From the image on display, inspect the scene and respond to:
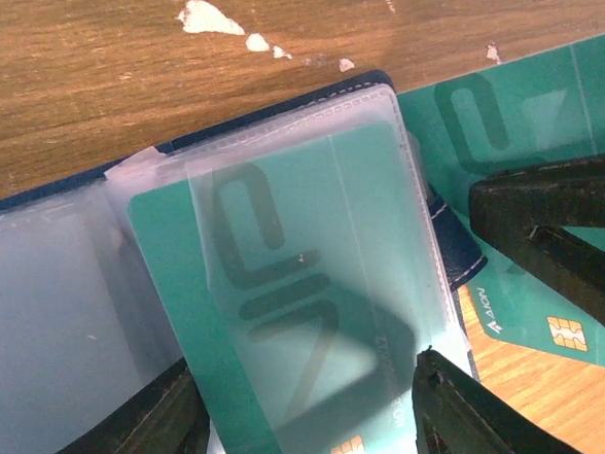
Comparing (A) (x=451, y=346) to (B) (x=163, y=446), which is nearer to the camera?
(B) (x=163, y=446)

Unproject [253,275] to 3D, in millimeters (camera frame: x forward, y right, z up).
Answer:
(82, -10, -10)

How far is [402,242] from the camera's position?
9.0 centimetres

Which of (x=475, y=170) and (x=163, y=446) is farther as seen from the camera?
(x=475, y=170)

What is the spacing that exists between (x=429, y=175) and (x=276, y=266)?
0.159 feet

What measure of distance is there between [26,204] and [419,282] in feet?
0.281

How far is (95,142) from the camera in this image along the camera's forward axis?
8.6 cm

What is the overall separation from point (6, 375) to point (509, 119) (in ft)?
0.383

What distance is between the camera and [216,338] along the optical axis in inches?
3.20

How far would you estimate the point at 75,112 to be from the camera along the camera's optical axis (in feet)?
0.276

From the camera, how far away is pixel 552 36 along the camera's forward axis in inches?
5.00

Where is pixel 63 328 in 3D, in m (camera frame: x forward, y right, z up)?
(0.087, -0.052, -0.022)

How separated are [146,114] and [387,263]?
62mm

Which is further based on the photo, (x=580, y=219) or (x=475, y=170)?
(x=475, y=170)

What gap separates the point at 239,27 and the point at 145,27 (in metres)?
0.020

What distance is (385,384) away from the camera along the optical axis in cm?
9.4

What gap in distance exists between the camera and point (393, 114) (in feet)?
0.282

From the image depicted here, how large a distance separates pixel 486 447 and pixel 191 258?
2.32 inches

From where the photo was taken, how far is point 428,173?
103 millimetres

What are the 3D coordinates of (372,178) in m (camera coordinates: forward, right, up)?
(0.086, 0.015, 0.010)

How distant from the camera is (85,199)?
8.6cm
